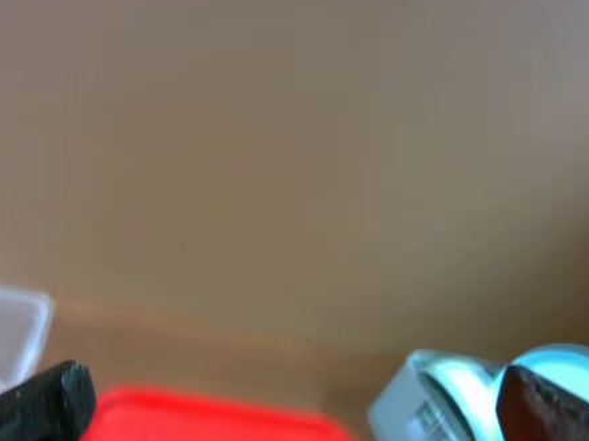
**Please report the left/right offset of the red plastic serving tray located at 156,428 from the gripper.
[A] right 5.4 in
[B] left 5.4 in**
[B] left 5.4 in

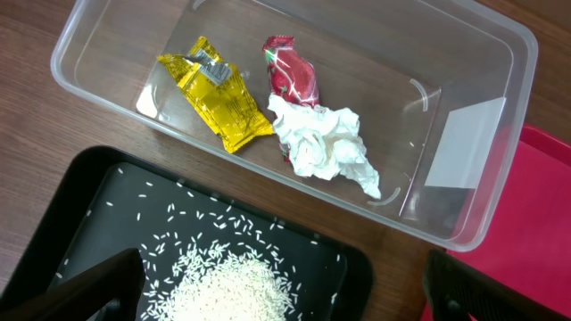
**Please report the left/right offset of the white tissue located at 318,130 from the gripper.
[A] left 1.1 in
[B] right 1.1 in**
[B] right 1.1 in

